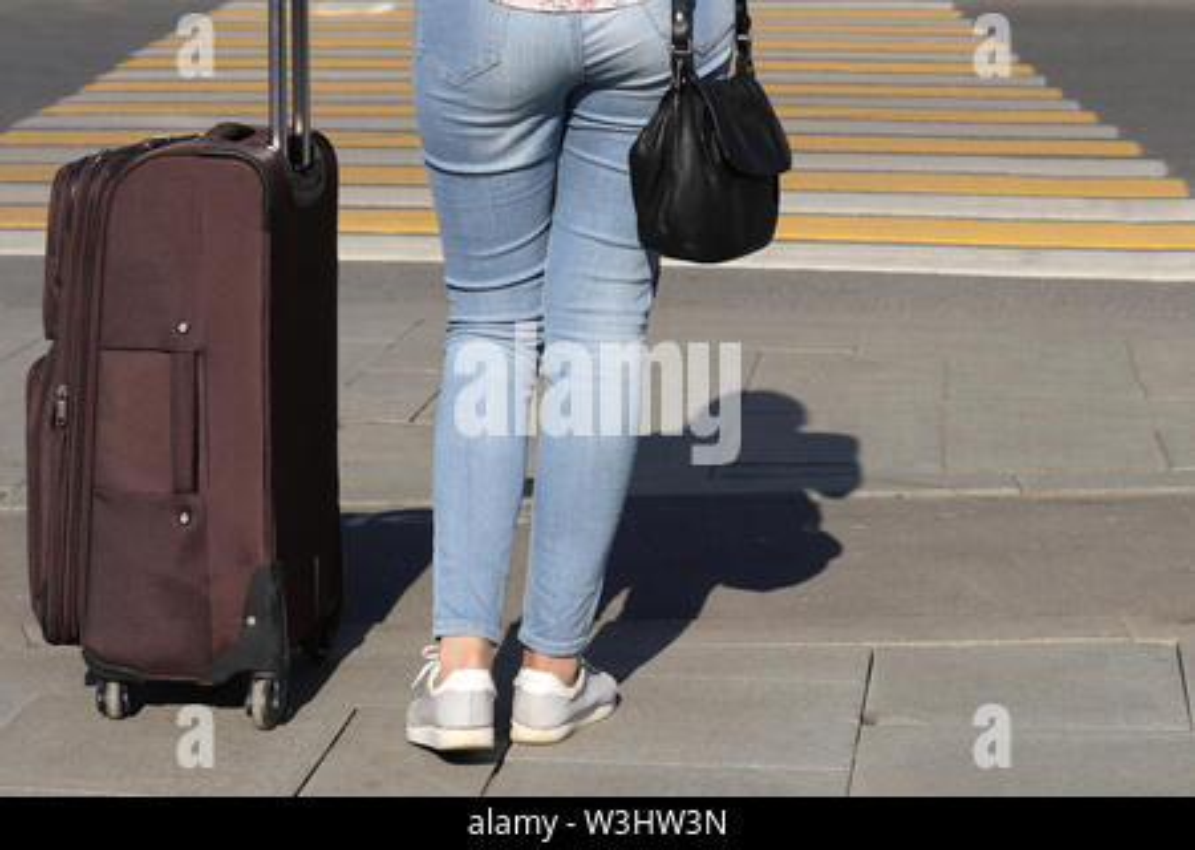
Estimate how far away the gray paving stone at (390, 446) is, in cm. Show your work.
Edge pixels: (340, 445), (430, 447)
Actual size ≈ 24.6 cm
Apparent size = √((430 - 340)² + (447 - 445)²) = 90 px
Focal length ≈ 2310 px
Distance = focal length × actual size / apparent size = 2310 × 24.6 / 90 = 631.4 cm
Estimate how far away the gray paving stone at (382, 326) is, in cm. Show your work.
Edge pixels: (339, 314), (417, 320)
Actual size ≈ 27.0 cm
Apparent size = √((417 - 339)² + (320 - 314)²) = 78 px
Distance = focal length × actual size / apparent size = 2310 × 27.0 / 78 = 799.6 cm
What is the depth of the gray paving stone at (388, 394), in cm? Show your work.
Edge pixels: (340, 397), (434, 394)
Actual size ≈ 27.9 cm
Apparent size = √((434 - 340)² + (397 - 394)²) = 94 px
Distance = focal length × actual size / apparent size = 2310 × 27.9 / 94 = 685.6 cm
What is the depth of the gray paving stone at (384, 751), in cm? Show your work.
Edge pixels: (313, 771), (492, 771)
Actual size ≈ 28.6 cm
Apparent size = 492 - 313 = 179 px
Distance = focal length × actual size / apparent size = 2310 × 28.6 / 179 = 369.1 cm
